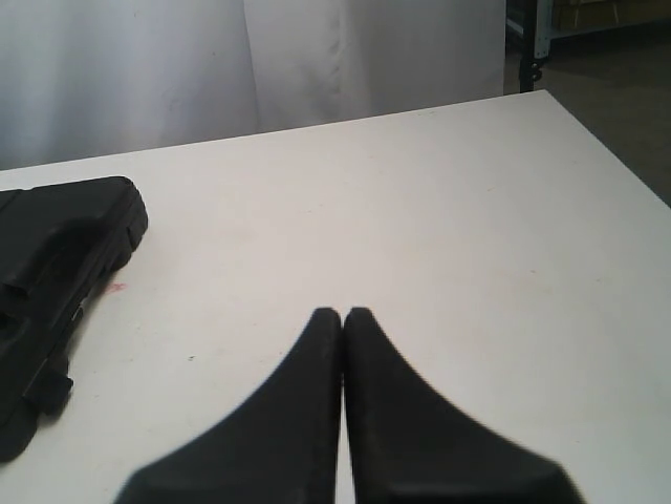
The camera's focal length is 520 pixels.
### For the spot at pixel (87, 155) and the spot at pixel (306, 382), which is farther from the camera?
spot at pixel (87, 155)

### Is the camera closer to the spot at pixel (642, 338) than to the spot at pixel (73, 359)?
yep

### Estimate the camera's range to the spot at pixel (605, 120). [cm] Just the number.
205.9

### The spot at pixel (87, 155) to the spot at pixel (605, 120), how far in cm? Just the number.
192.9

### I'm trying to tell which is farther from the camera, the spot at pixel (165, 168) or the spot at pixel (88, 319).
spot at pixel (165, 168)

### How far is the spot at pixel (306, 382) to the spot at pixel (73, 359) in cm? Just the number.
36.4

